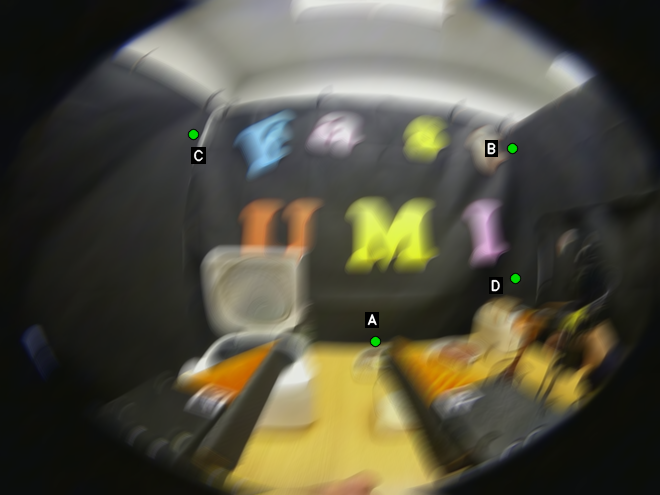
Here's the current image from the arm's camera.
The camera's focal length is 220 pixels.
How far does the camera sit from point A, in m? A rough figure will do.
Estimated at 0.81 m.
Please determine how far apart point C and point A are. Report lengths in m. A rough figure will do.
Estimated: 1.36 m.
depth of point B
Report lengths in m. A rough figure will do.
That's 0.72 m.
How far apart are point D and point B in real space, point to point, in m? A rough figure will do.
It comes to 0.76 m.
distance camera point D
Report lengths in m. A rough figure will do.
The depth is 0.70 m.
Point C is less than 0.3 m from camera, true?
no
